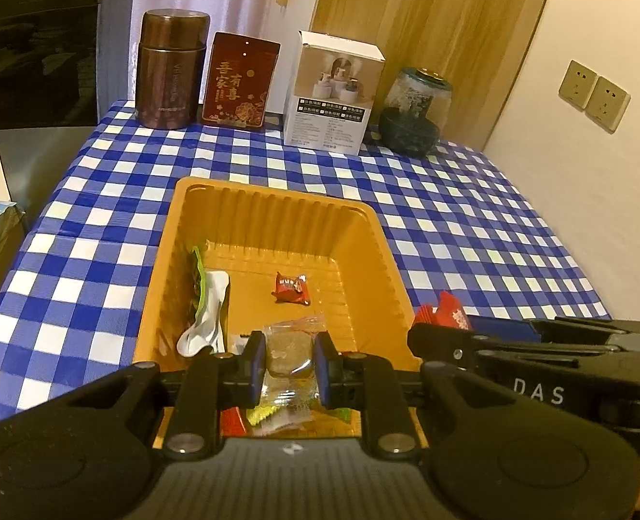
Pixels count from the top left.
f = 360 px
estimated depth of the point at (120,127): 50.9 cm
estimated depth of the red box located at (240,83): 53.0 cm
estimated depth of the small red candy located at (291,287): 34.8 cm
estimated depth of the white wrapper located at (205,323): 28.2 cm
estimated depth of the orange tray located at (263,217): 38.3 cm
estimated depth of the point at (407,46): 62.5 cm
